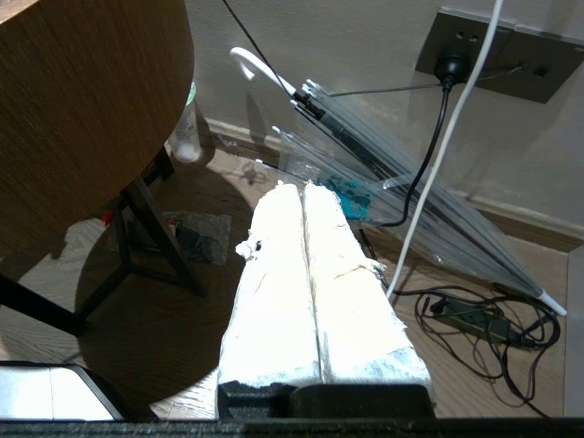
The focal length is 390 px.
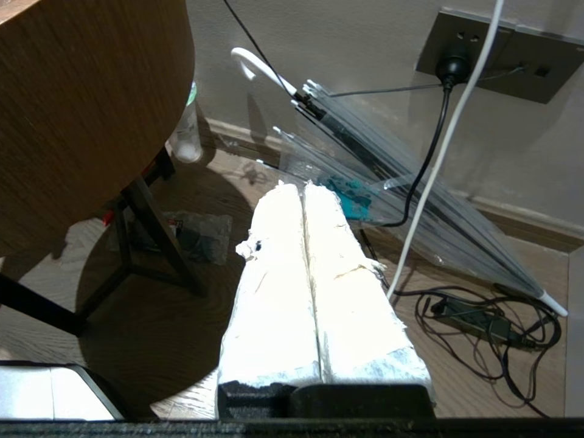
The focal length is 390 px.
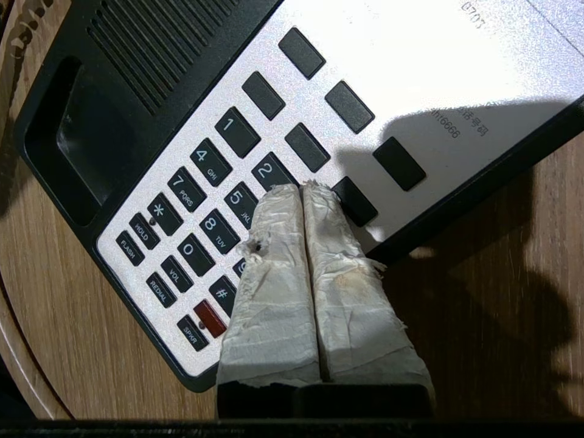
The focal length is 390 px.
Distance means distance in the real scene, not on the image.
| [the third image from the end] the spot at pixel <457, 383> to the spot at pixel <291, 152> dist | 496 millimetres |
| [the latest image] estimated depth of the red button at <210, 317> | 147 millimetres |
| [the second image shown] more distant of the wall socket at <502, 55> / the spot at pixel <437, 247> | The spot at pixel <437, 247> |
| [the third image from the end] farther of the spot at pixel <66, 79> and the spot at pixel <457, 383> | The spot at pixel <457, 383> |
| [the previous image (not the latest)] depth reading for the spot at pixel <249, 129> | 802 millimetres |
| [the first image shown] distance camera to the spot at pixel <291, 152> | 729 millimetres |
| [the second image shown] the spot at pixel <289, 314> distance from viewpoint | 77 millimetres |
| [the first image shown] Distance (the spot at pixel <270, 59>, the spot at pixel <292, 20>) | 86 millimetres |
